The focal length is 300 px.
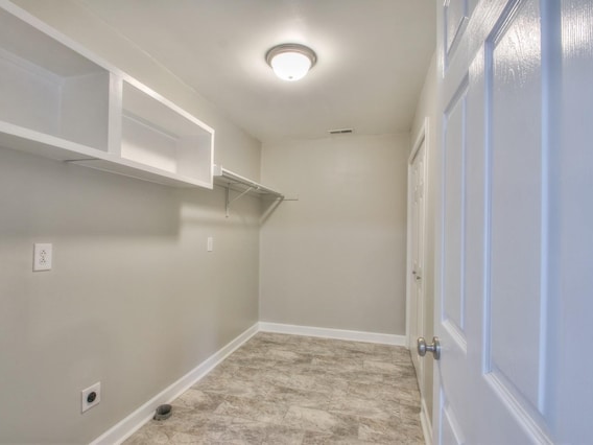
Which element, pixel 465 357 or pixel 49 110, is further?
pixel 49 110

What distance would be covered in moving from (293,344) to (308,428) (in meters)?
1.46

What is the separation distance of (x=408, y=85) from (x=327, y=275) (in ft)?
7.36

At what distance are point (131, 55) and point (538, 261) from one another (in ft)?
7.47

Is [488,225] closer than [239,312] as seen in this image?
Yes

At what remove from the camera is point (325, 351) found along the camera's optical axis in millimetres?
3253

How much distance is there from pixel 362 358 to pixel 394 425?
1041mm

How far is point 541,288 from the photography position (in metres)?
0.38

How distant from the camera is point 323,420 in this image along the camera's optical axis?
81.7 inches

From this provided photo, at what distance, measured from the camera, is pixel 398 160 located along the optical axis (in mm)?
3491

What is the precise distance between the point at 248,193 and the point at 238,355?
1.75m

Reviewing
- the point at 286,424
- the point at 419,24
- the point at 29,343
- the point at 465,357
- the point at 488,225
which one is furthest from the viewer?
the point at 286,424

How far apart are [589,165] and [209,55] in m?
2.17

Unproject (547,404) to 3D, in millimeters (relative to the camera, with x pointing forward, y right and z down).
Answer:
(367, 307, 223)

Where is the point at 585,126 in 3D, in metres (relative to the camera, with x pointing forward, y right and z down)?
(0.31, 0.29, -0.10)

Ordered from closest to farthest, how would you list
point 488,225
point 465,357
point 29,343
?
point 488,225 < point 465,357 < point 29,343

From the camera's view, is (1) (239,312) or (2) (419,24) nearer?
(2) (419,24)

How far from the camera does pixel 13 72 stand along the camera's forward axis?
4.12 ft

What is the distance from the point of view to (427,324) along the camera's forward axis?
2.07 meters

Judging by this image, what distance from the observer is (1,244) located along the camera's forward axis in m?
1.27

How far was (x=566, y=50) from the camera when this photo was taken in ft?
1.10

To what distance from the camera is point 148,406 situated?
2056 millimetres

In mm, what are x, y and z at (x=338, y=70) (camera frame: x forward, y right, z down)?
(2145, 301, -1076)
